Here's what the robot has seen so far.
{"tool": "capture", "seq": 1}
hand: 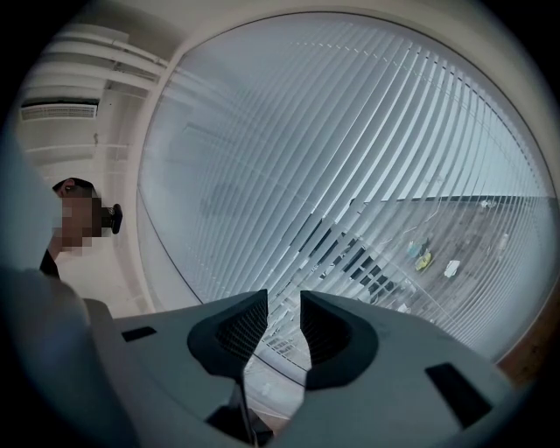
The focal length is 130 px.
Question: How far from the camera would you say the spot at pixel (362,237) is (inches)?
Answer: 7.4 inches, roughly.

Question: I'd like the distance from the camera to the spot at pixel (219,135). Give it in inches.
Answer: Estimated at 10.5 inches.

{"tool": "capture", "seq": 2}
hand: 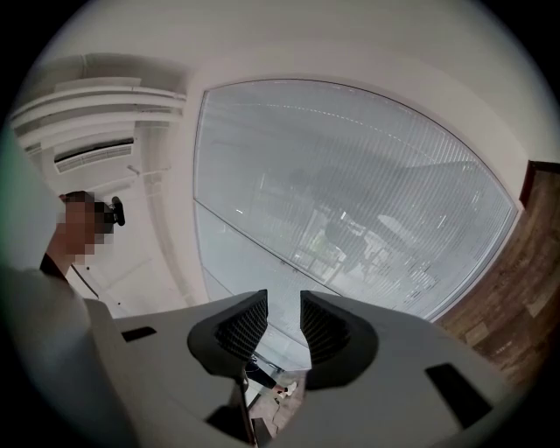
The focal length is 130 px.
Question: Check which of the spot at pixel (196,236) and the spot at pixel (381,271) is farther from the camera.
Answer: The spot at pixel (196,236) is more distant.

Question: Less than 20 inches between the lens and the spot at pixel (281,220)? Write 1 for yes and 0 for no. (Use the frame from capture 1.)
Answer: 1

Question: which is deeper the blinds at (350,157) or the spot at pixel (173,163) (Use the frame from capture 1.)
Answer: The spot at pixel (173,163) sits farther back.

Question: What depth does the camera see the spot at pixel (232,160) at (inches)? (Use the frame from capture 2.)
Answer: It's about 29.1 inches away.

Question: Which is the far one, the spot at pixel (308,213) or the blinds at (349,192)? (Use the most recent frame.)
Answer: The spot at pixel (308,213) lies farther out.

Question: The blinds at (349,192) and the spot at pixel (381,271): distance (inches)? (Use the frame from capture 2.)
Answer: They're about 16.8 inches apart.

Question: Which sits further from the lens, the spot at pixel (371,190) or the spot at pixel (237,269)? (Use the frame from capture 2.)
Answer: Probably the spot at pixel (237,269).

